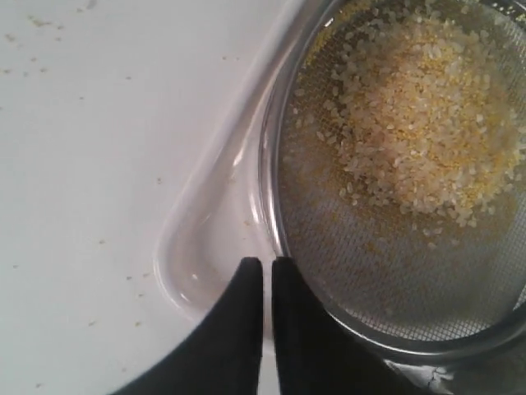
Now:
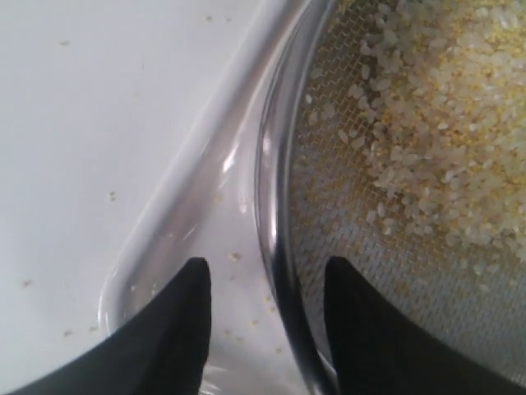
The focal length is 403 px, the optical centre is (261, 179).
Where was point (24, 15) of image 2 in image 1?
[102, 60]
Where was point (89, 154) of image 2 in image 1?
[144, 152]
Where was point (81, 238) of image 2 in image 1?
[138, 211]
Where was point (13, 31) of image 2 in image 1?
[95, 71]
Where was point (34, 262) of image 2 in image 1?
[107, 227]
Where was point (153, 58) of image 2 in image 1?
[186, 86]
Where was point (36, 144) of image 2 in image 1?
[110, 146]
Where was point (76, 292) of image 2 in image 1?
[134, 249]
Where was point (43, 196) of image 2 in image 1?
[113, 181]
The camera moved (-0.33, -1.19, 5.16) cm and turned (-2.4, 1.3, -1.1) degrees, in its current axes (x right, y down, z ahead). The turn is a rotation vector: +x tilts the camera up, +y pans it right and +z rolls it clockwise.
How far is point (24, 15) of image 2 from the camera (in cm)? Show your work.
In image 1: (102, 60)
Lens distortion: small
With the camera's turn undone = (102, 60) rotated by (2.4, -1.3, 1.1) degrees = (92, 37)
Parallax in x = 92 - 24 = 68 px
Pixels from centre = 92 - 261 = -169 px
Depth = (focal length * move right - pixels from centre * move ahead) / parallax = (403 * (-0.33) - (-169) * 5.16) / 68 = (-132.99 - (-872.04)) / 68 = 739.05 / 68 = 10.9 cm
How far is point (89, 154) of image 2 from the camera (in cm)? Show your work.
In image 1: (144, 152)
Lens distortion: small
With the camera's turn undone = (144, 152) rotated by (2.4, -1.3, 1.1) degrees = (134, 132)
Parallax in x = 134 - 89 = 45 px
Pixels from centre = 134 - 261 = -127 px
Depth = (focal length * move right - pixels from centre * move ahead) / parallax = (403 * (-0.33) - (-127) * 5.16) / 45 = (-132.99 - (-655.32)) / 45 = 522.33 / 45 = 11.6 cm
